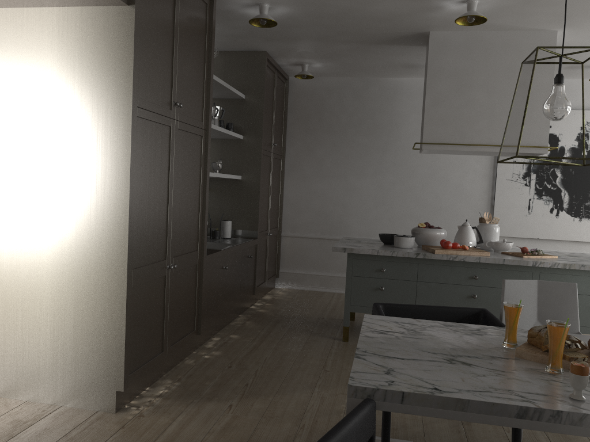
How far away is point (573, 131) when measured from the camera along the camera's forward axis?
5.14 metres

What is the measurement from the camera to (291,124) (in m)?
5.72

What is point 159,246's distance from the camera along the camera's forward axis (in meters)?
2.82

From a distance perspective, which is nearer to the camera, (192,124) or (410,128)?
(192,124)

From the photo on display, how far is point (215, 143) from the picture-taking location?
4798 millimetres

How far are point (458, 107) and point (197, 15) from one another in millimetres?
2010

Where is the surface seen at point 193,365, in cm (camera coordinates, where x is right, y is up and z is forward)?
(-63, -90, 318)

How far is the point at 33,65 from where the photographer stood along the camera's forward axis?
8.07 feet

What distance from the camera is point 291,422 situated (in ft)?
8.13

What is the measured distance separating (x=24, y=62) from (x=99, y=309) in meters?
1.25

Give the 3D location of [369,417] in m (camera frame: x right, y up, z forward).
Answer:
(0.20, -0.53, 1.37)

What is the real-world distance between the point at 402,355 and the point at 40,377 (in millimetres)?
1846

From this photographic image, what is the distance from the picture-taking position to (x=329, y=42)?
4306 millimetres

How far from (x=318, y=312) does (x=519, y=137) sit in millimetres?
3312

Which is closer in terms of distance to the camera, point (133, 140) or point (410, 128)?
point (133, 140)

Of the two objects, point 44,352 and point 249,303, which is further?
point 249,303

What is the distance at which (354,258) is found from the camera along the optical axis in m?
3.80

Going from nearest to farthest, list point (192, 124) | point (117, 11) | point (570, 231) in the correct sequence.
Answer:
point (117, 11), point (192, 124), point (570, 231)

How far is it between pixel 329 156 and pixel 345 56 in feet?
4.05

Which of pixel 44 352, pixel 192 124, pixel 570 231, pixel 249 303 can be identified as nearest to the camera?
pixel 44 352

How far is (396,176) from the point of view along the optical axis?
18.1 feet

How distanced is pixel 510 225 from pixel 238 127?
296cm

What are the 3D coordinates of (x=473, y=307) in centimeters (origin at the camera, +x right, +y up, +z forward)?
(128, -62, 366)
